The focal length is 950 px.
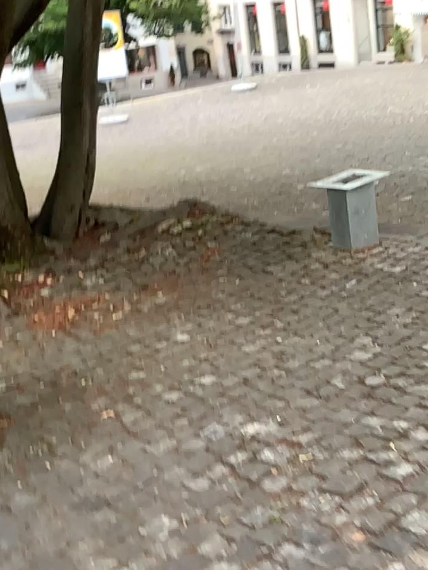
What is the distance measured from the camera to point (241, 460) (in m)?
3.14

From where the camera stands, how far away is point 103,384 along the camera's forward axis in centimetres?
398

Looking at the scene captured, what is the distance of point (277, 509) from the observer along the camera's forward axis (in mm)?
2799

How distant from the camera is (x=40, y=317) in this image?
196 inches

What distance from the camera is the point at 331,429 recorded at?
3.26 metres

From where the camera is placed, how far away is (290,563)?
2.52 m

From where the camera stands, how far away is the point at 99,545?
9.09ft

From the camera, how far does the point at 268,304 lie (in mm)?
4683

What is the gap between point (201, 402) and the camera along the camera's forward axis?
366 cm
